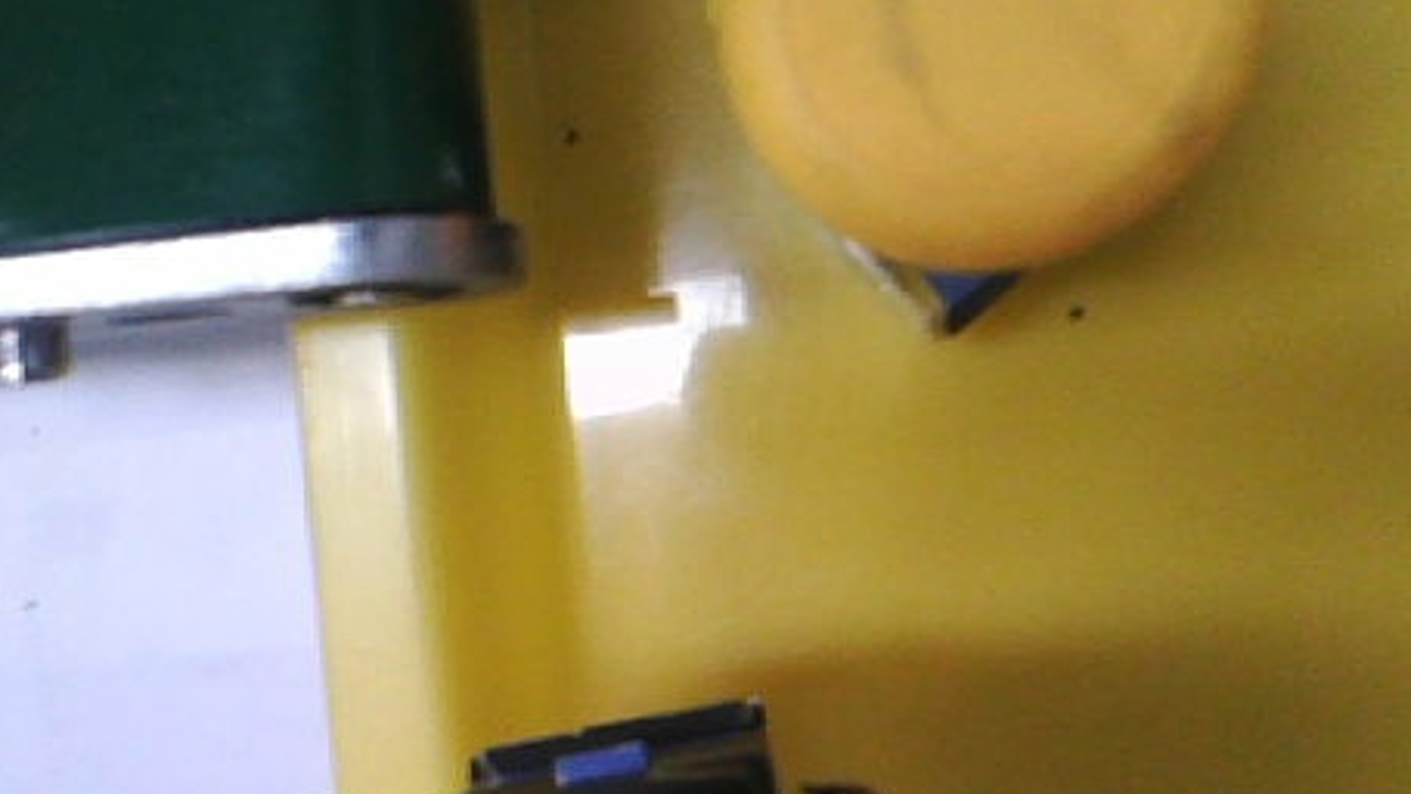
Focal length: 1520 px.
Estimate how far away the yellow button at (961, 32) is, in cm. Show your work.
Real size ≈ 3.9 cm
Opposite edges: (721, 32), (1260, 32)
Size in pixels = 1260 - 721 = 539 px
Distance = focal length × real size / size in pixels = 1520 × 3.9 / 539 = 11.0 cm
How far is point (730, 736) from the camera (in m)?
0.126
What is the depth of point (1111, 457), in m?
0.185
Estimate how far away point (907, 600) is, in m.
0.191
